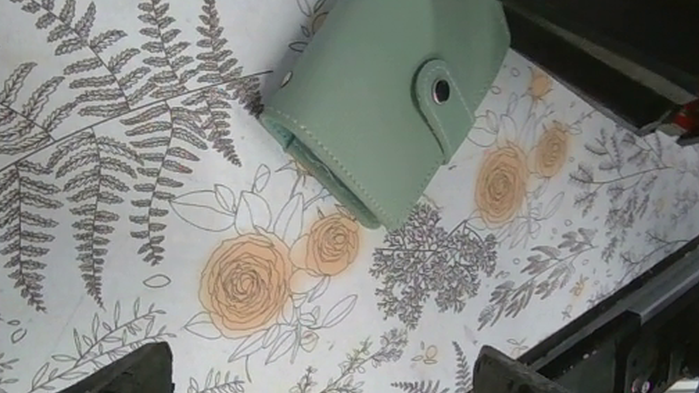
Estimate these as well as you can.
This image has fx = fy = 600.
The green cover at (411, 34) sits 12.8 centimeters from the gripper's fingertips.
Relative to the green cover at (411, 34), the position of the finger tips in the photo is lower.
